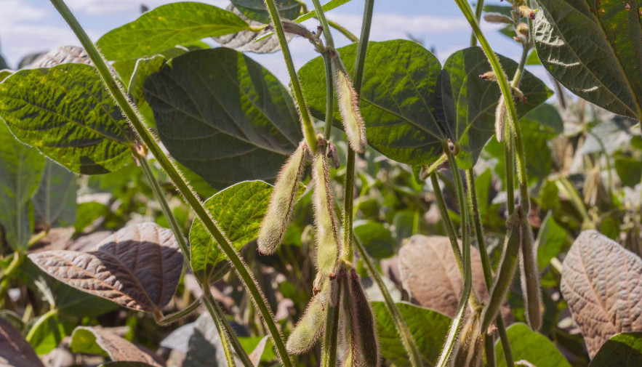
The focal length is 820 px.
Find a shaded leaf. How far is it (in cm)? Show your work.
Position in the image: (223, 115)
Endpoints: (153, 73), (289, 155)
Span in the image = √((289 − 153)² + (155 − 73)²) = 159 px
True span ≈ 7.5 cm
Distance from the camera = focal length × true span / span in the image = 820 × 7.5 / 159 = 38.7 cm
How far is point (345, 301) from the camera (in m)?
0.282
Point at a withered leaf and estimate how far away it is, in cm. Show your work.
Position in the image: (122, 267)
Endpoints: (39, 267), (182, 267)
Span in the image = 182 − 39 = 143 px
True span ≈ 6.6 cm
Distance from the camera = focal length × true span / span in the image = 820 × 6.6 / 143 = 37.8 cm
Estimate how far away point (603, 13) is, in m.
0.327
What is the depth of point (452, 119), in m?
0.365
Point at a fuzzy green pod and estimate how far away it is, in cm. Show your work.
Position in the image: (325, 217)
Endpoints: (319, 149), (329, 274)
Span in the image = √((329 − 319)² + (274 − 149)²) = 125 px
True span ≈ 4.1 cm
Distance from the camera = focal length × true span / span in the image = 820 × 4.1 / 125 = 26.9 cm
